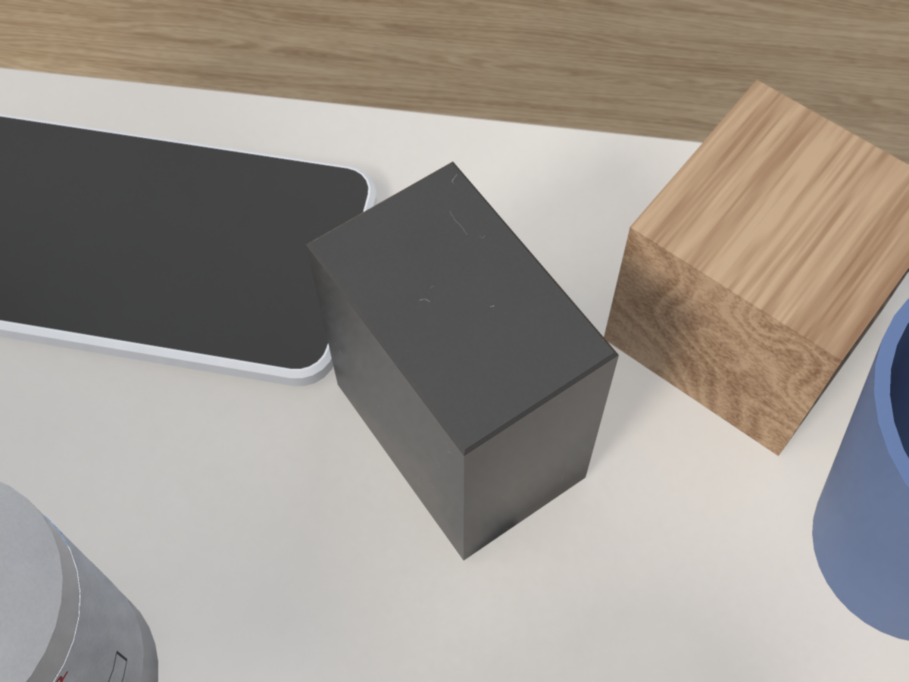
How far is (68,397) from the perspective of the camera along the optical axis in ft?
1.02

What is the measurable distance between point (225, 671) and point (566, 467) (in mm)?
97

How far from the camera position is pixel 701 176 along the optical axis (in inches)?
10.77

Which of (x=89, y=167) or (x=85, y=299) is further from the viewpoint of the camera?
(x=89, y=167)

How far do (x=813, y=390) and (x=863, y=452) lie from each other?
0.04 metres

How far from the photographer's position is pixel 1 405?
1.015ft

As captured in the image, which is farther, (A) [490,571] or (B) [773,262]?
(A) [490,571]

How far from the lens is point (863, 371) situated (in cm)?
31.2

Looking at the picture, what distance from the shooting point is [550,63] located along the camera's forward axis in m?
1.22

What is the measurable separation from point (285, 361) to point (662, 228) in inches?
4.23

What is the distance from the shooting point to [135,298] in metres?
0.32

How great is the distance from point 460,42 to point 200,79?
0.932ft

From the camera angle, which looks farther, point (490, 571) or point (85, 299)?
point (85, 299)

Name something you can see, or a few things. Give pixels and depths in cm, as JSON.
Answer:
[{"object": "cube", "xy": [763, 264], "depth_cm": 26.2}]

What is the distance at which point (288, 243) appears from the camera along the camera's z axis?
32.3 cm

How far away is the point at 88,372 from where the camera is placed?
0.31 m

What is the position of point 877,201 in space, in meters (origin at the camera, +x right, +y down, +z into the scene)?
(0.101, -0.033, 0.270)

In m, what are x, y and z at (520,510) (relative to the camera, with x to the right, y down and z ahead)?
(0.017, 0.043, 0.283)
